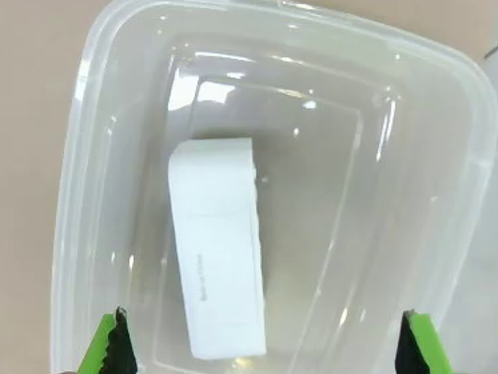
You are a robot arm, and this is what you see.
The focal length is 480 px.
will need to grip the clock, how wide is it
Use inches.
For the clock, the width is 1.9in.

Need depth of the bin from the camera. Use inches.
The bin appears at a camera distance of 8.1in.

Kindly provide the distance between the bin near (x=278, y=6) and the clock near (x=218, y=247). Use inches.
The bin and the clock sit about 5.4in from each other.

Length of the clock in inches?
Measured along its longest side, the clock is about 5.5in.

